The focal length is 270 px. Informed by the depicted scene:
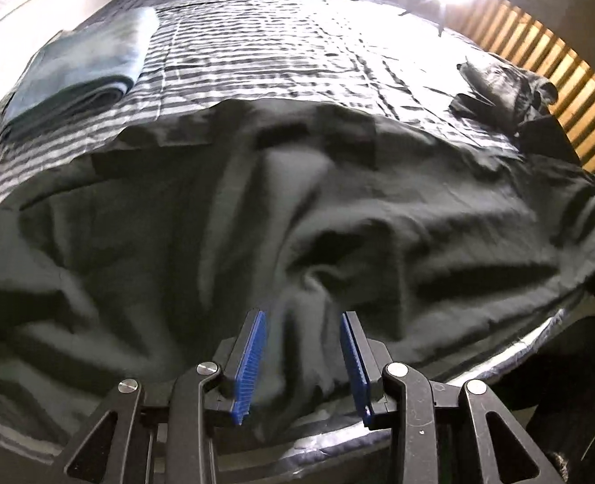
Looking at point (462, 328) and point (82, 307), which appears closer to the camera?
point (82, 307)

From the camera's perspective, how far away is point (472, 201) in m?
0.24

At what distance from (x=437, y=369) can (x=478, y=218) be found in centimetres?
15.3

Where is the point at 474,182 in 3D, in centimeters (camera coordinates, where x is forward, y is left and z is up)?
(25.7, -20.1, 6.8)

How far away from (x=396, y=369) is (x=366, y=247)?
0.424 ft

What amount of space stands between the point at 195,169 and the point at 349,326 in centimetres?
15.7

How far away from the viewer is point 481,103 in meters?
0.34

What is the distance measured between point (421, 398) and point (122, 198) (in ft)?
0.71

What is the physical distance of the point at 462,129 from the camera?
12.65 inches

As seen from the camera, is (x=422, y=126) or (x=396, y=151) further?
(x=422, y=126)

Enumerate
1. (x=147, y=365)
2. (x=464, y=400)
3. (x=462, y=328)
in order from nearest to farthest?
1. (x=464, y=400)
2. (x=147, y=365)
3. (x=462, y=328)

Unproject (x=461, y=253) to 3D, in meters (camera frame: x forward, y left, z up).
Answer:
(0.208, -0.144, -0.009)

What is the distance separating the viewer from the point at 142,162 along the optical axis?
0.605 ft

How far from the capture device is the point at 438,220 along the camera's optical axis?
0.21 m

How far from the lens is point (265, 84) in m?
0.29

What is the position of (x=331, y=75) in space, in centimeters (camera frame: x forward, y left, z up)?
(31.8, -4.5, 22.7)

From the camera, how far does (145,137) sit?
18.8 centimetres

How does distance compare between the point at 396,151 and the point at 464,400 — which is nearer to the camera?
the point at 464,400

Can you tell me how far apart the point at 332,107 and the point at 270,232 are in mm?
135

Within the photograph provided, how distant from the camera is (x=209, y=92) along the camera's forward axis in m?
0.27

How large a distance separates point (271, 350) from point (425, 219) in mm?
162

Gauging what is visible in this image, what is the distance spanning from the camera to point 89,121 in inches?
9.21

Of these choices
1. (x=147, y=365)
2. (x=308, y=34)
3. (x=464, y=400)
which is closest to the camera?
(x=464, y=400)
